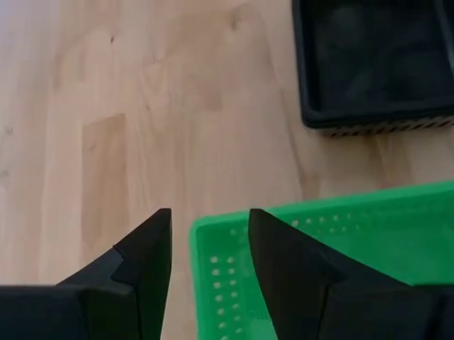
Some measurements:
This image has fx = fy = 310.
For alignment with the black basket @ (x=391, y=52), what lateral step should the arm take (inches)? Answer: 5.5 inches to the right.
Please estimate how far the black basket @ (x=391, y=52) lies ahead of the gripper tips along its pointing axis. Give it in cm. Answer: 14.2 centimeters.
